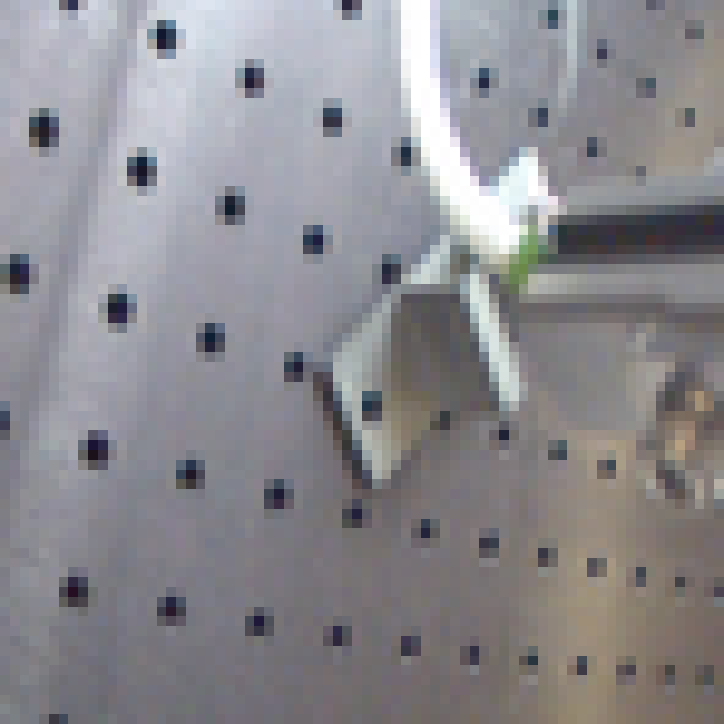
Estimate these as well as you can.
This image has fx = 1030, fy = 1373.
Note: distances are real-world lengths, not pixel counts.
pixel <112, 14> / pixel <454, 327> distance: 103 mm.
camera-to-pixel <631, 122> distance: 330 mm.
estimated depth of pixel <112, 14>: 223 mm.
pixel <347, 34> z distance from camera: 262 mm.
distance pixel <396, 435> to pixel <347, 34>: 80 mm.
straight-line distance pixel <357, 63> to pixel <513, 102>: 57 mm.
